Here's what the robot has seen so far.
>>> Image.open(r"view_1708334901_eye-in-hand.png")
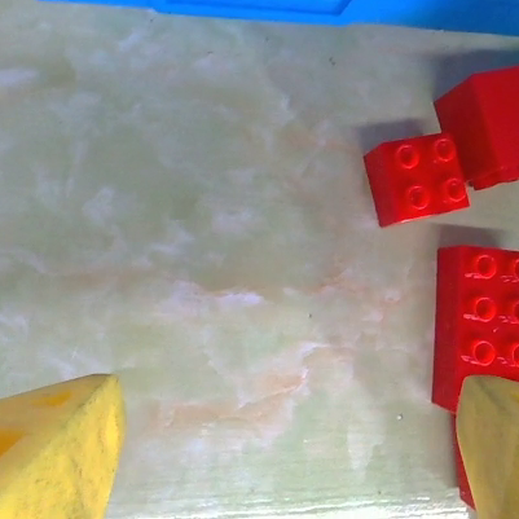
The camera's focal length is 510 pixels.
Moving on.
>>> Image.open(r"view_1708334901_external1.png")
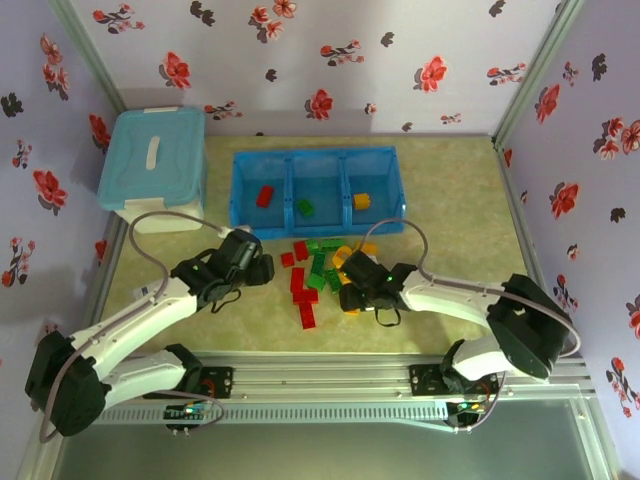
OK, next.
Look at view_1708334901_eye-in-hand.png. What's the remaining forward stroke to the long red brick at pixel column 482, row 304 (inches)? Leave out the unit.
3.3

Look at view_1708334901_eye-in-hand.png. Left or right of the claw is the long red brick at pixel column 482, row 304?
right

